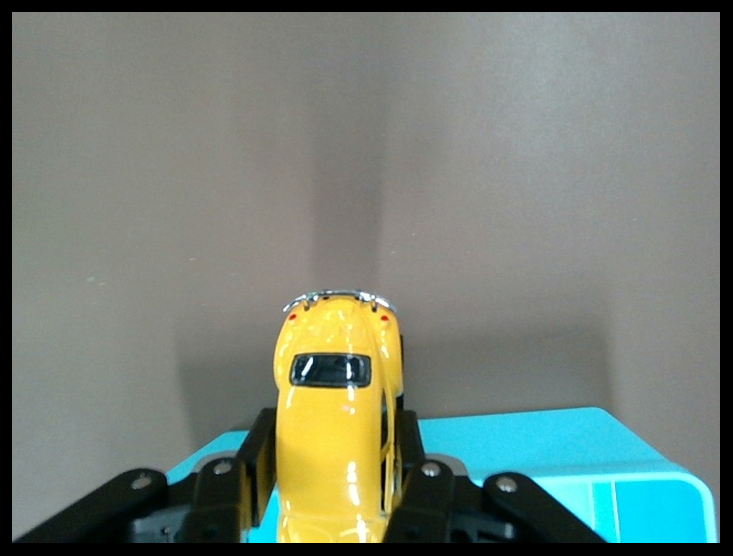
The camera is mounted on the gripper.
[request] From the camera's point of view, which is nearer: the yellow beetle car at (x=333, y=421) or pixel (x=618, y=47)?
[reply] the yellow beetle car at (x=333, y=421)
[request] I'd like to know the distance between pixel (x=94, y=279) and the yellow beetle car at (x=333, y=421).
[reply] ~290 mm
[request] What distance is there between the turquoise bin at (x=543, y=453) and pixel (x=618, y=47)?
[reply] ~247 mm
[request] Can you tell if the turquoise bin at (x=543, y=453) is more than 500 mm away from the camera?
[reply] no
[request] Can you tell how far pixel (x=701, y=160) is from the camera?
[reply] ~260 mm
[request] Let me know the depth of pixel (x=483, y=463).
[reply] ~238 mm
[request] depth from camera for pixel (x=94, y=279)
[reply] ~333 mm
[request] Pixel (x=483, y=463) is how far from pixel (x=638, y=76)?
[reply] ~250 mm
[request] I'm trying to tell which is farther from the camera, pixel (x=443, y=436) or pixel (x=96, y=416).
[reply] pixel (x=96, y=416)
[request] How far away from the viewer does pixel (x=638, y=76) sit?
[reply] ~260 mm
